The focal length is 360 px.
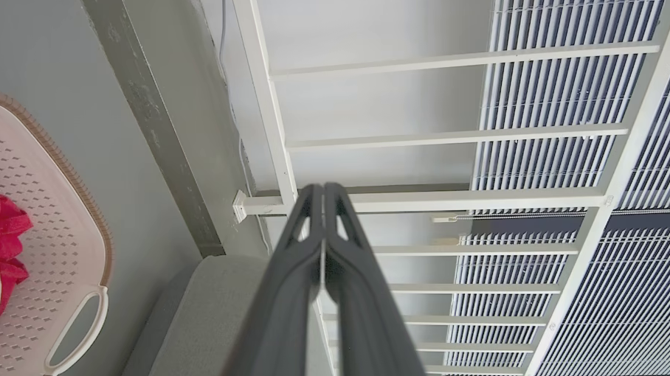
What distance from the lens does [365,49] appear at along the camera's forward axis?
3.173 feet

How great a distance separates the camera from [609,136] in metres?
0.873

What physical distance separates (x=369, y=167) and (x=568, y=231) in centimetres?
60.6

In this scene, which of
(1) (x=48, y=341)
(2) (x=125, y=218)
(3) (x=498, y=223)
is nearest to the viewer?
(1) (x=48, y=341)

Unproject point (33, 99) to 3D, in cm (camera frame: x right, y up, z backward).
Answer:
(-43.1, 12.6, -47.0)

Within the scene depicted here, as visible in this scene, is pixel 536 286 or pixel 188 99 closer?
pixel 188 99

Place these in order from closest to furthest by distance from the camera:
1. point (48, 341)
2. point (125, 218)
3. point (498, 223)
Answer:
1. point (48, 341)
2. point (125, 218)
3. point (498, 223)

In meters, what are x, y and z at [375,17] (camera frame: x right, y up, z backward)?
(0.104, 0.440, -0.914)

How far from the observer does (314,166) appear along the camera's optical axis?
116.8 centimetres

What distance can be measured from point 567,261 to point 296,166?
33.34 inches

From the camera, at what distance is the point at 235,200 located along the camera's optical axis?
1.022 m

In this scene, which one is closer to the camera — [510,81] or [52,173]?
[52,173]

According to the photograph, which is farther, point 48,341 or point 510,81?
point 510,81

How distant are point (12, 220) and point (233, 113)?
705 millimetres

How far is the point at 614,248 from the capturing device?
1114 mm

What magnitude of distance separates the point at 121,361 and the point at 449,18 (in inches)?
41.21

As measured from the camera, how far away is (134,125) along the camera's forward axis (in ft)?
2.269

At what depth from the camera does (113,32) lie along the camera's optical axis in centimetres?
58.7

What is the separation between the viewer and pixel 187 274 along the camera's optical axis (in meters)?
0.724

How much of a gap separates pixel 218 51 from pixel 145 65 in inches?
13.88

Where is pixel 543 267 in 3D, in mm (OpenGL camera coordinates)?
(646, -246, -1164)

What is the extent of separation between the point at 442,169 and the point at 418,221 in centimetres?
18.9

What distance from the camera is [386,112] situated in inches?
42.43
